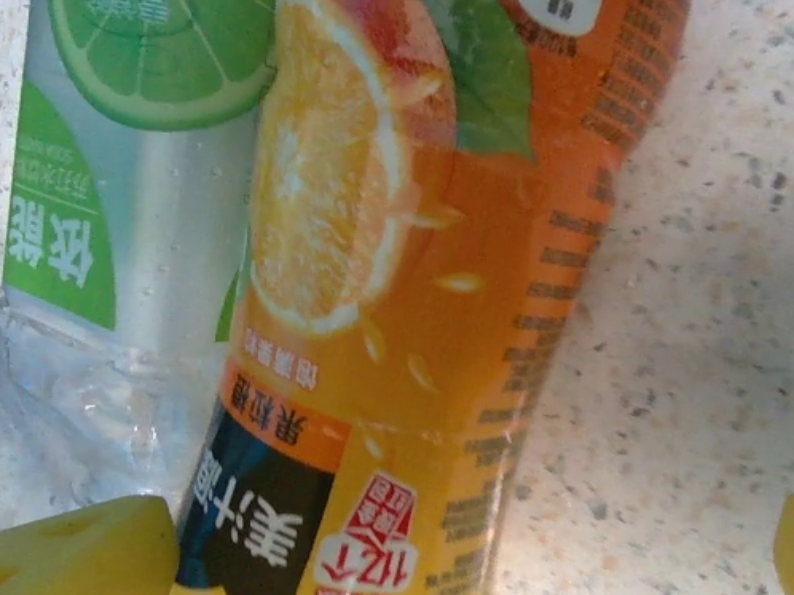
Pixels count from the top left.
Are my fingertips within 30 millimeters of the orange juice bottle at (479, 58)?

No

